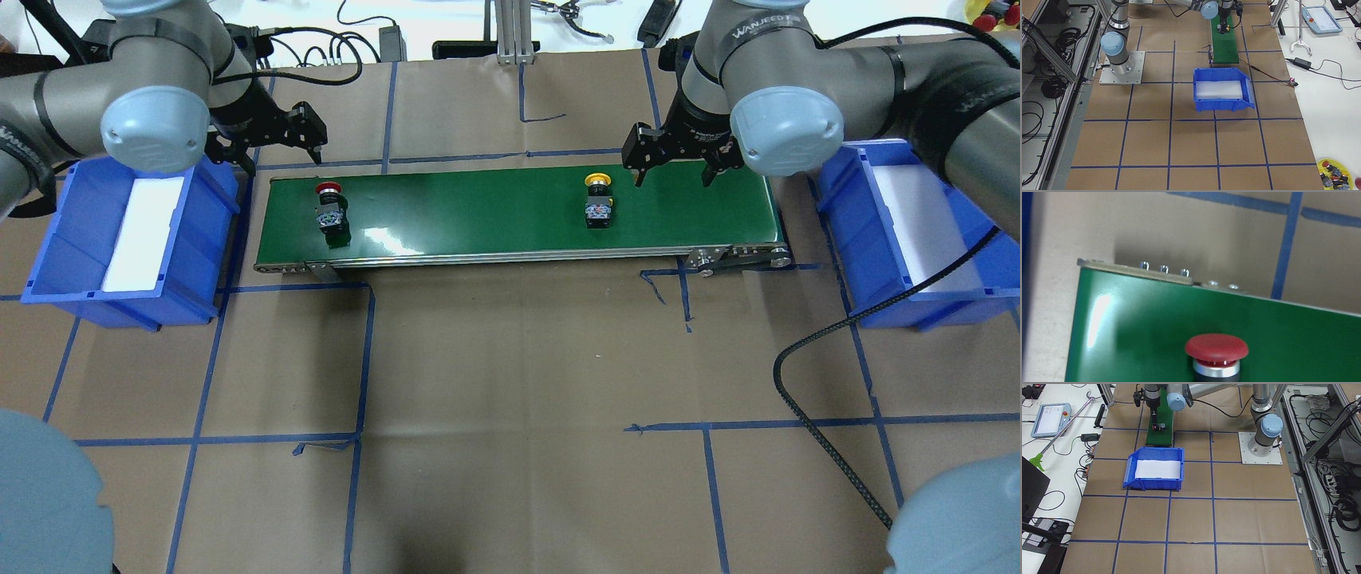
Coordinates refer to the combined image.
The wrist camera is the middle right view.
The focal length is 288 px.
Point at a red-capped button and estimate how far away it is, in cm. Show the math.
Position in the image: (1216, 353)
Edges: (1185, 349), (1248, 349)
Size in pixels = 1248 − 1185 = 63 px
Actual size ≈ 4.3 cm
Distance = focal length × actual size / size in pixels = 288 × 4.3 / 63 = 19.7 cm
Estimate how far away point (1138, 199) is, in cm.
26.3
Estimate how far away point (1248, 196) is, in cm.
26.3
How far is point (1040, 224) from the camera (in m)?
0.264
